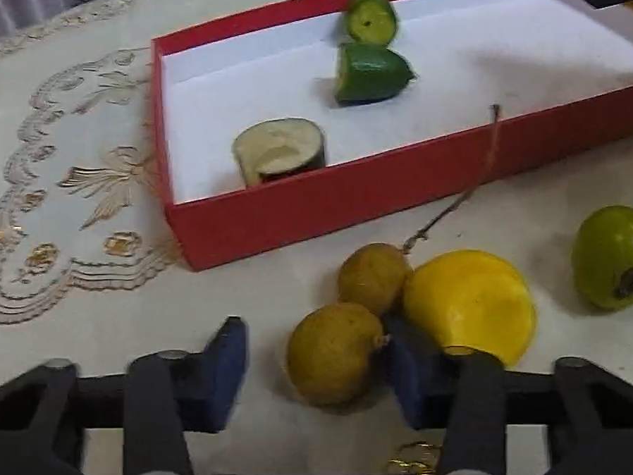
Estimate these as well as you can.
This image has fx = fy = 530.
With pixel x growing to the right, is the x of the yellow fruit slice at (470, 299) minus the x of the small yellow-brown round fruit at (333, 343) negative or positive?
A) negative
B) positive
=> B
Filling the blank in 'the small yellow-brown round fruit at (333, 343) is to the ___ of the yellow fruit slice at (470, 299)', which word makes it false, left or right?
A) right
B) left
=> A
